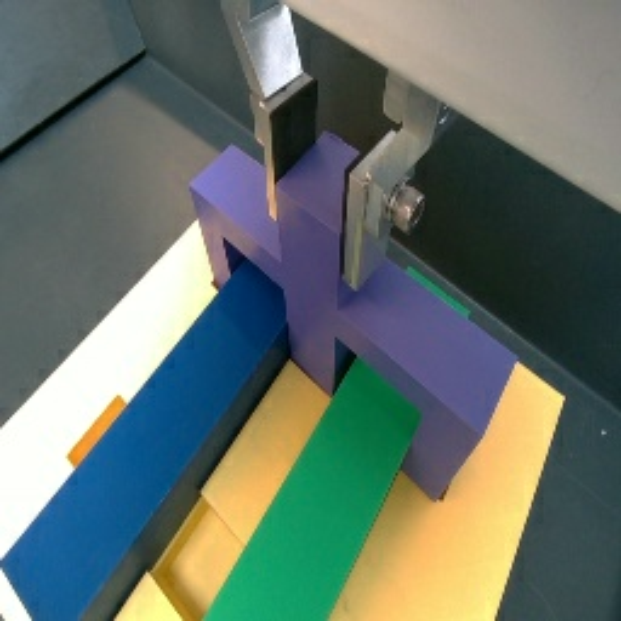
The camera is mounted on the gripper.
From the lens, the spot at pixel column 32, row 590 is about 0.142 meters away.
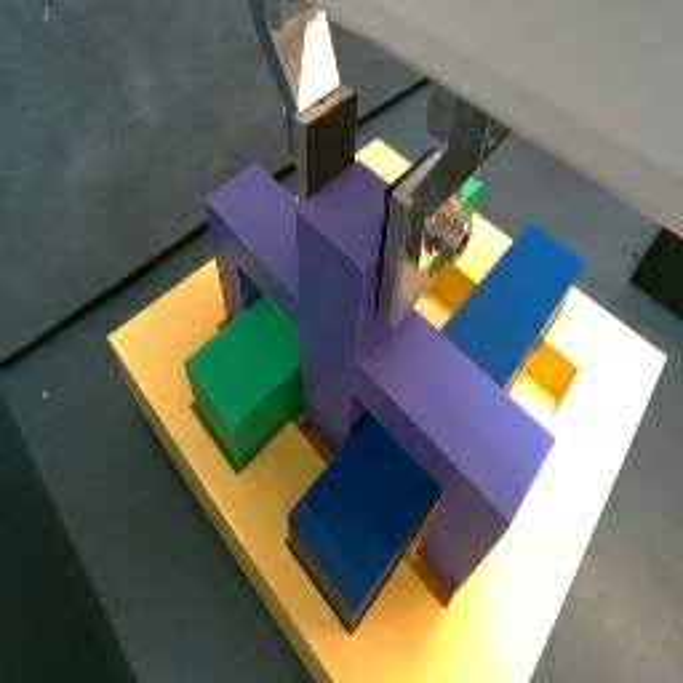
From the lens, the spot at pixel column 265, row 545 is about 0.180 meters away.
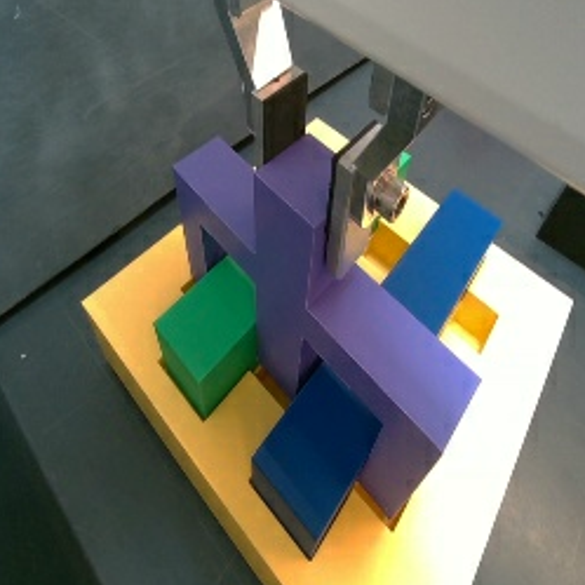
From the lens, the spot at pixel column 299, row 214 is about 0.124 meters away.
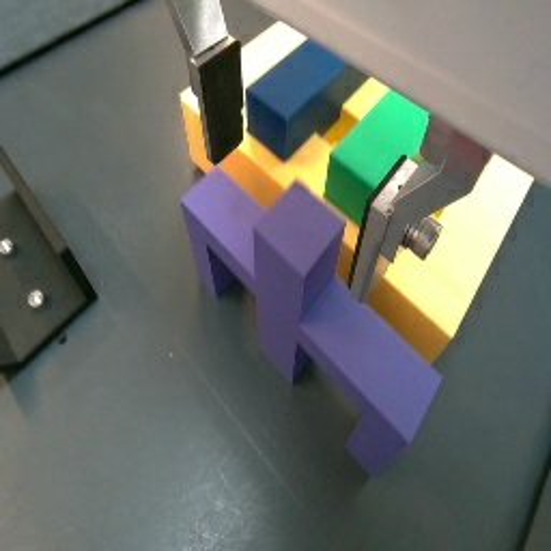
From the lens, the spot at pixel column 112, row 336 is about 0.237 meters away.
